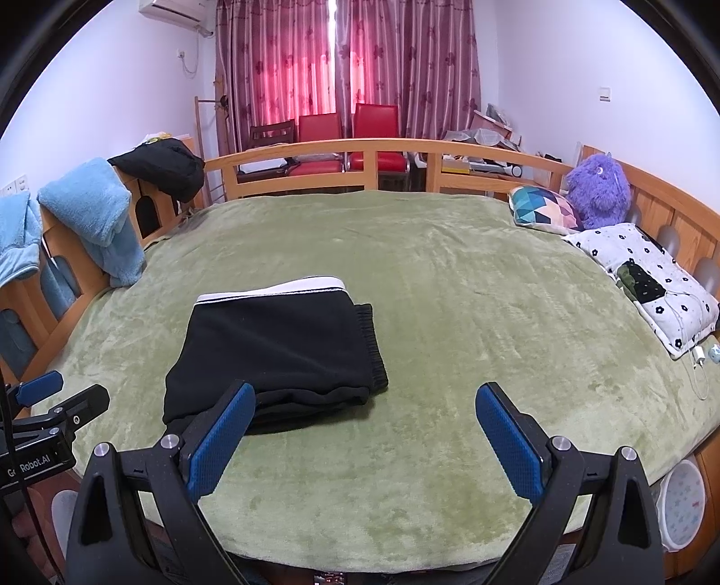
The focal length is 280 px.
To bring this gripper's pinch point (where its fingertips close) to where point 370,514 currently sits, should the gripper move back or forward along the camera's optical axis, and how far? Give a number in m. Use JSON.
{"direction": "forward", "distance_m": 0.115}

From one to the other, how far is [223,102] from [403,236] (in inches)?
95.37

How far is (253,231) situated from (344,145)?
517mm

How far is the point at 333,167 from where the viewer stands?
5.679 feet

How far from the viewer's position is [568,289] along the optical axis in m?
0.579

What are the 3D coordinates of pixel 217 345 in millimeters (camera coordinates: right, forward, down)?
(-229, 385, 61)

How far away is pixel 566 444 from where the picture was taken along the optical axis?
2.58 inches

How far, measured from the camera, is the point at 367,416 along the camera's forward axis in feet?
1.156

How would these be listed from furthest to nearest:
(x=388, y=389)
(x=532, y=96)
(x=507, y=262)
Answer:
(x=532, y=96), (x=507, y=262), (x=388, y=389)

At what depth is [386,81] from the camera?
5.769ft

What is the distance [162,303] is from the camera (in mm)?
576

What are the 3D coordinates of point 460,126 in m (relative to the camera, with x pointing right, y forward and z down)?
(0.863, 2.037, -1.630)

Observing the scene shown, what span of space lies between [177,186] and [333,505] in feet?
3.590

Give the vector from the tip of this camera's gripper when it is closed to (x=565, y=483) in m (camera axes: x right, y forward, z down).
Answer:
(0.054, -0.079, 0.013)

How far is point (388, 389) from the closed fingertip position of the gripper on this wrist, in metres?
0.272

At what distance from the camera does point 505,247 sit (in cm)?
75.9

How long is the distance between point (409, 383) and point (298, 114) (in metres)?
2.446

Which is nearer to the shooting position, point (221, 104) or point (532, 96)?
point (532, 96)

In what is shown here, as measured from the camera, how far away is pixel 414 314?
0.521m

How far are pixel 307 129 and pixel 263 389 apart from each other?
2.282 metres

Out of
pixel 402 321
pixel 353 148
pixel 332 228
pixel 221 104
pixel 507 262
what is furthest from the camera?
pixel 221 104

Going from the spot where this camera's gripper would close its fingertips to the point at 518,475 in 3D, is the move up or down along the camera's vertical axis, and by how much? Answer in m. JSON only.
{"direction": "down", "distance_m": 0.020}

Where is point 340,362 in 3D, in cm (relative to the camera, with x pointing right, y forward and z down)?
(-3.2, 35.8, 7.4)

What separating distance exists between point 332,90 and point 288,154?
1.402 m

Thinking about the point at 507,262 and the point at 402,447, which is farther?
the point at 507,262

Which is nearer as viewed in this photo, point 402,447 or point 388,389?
point 402,447

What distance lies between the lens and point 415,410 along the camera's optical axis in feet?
1.167
